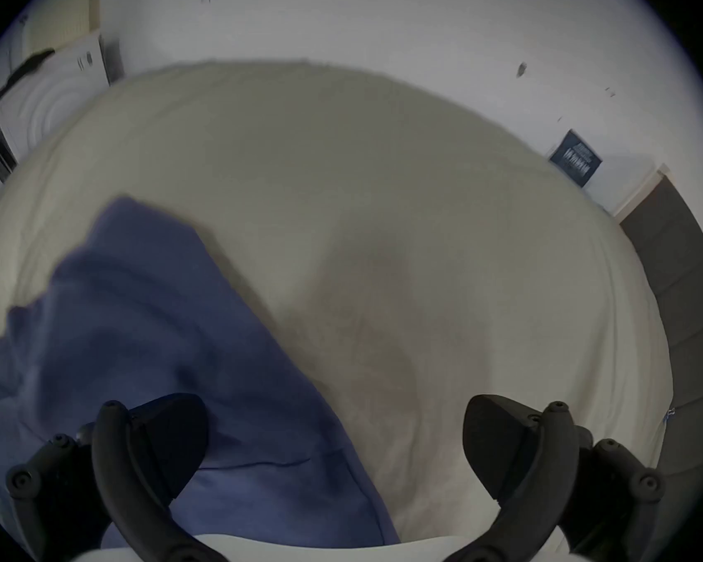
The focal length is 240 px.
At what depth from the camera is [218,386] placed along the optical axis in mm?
87

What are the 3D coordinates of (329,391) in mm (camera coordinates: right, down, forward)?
(-9, 50, 98)

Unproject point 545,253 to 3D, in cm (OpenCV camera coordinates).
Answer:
(19.5, -2.8, 18.4)

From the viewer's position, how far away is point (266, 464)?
0.075 metres

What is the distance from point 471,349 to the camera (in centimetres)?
12.2

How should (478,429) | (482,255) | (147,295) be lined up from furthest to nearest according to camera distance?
1. (482,255)
2. (147,295)
3. (478,429)

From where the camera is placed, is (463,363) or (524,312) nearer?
(463,363)

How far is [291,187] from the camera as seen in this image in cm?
14.8

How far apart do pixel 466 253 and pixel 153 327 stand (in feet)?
0.638

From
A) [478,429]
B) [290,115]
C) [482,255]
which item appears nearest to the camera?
[478,429]

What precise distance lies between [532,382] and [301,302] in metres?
0.159

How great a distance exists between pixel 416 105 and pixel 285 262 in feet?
1.104

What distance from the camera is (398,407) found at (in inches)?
3.95

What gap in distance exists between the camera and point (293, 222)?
135 mm

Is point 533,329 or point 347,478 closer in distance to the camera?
point 347,478

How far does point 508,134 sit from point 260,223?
54.4 cm

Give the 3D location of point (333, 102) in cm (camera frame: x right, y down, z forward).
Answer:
(-1.9, -21.5, 23.1)

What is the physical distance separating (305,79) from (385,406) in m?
0.411

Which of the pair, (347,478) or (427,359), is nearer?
(347,478)

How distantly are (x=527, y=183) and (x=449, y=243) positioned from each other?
0.231 metres

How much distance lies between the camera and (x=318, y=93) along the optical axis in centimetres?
24.2

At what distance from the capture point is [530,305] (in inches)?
5.83

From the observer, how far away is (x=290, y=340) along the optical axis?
0.105m
